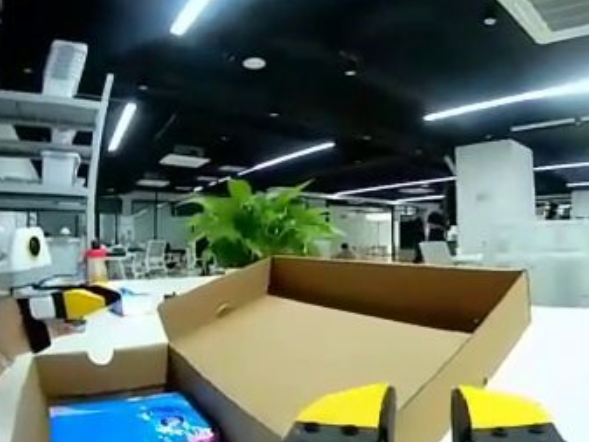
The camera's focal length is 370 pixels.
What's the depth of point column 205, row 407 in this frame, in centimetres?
25.1 cm
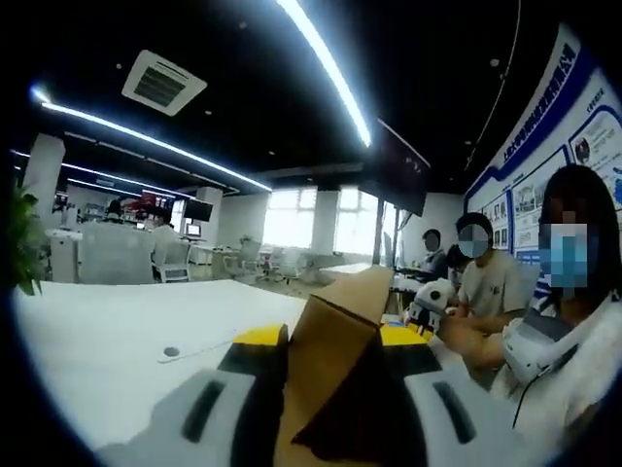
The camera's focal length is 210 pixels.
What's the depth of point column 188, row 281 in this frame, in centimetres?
232.6 cm
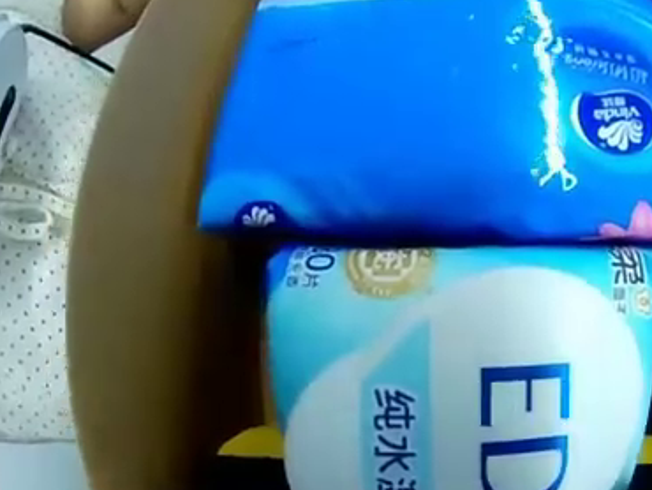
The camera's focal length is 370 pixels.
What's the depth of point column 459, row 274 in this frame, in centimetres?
6.4 cm
